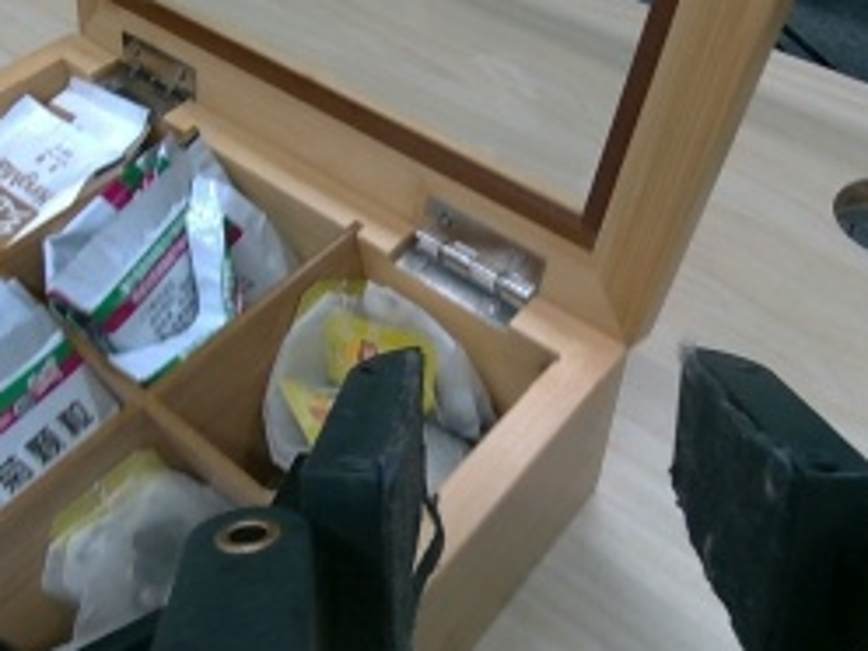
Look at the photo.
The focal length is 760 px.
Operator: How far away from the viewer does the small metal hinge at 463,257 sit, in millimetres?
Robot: About 198 millimetres.
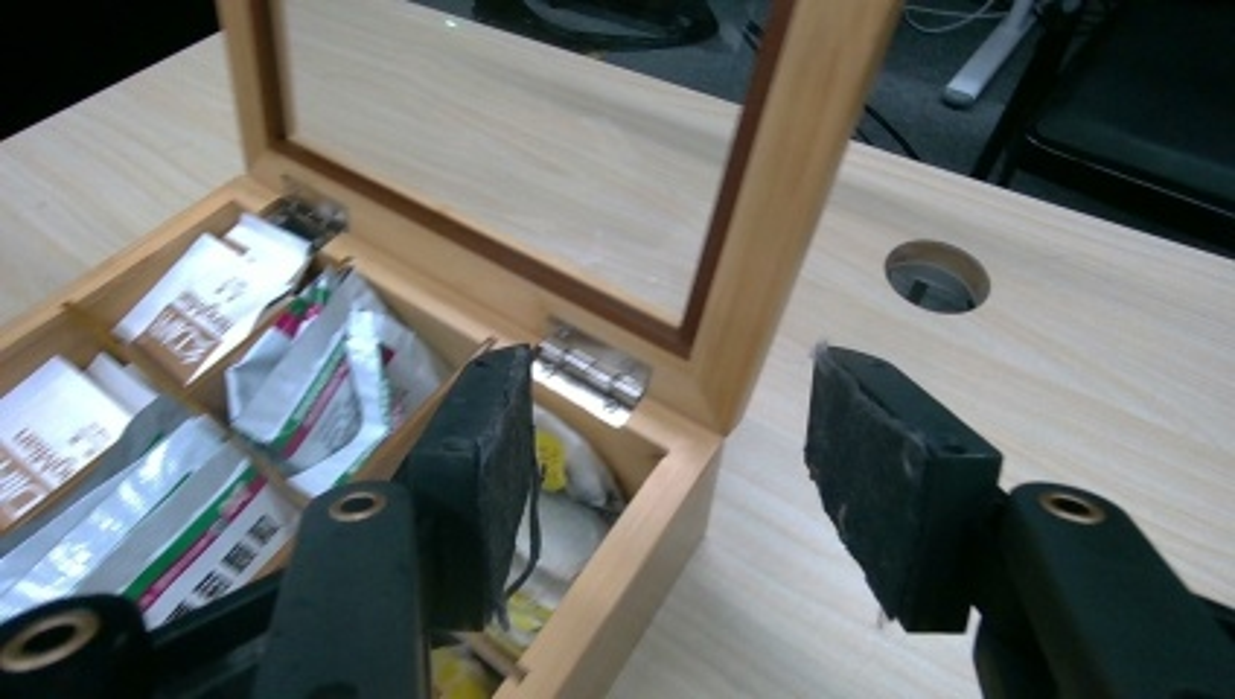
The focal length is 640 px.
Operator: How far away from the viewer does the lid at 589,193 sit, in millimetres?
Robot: About 360 millimetres.
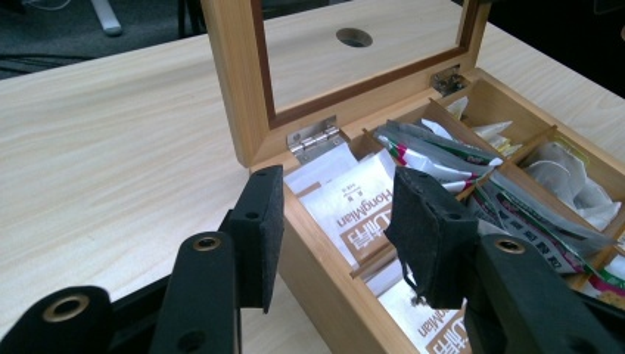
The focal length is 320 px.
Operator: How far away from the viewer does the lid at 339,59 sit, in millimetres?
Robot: About 391 millimetres.
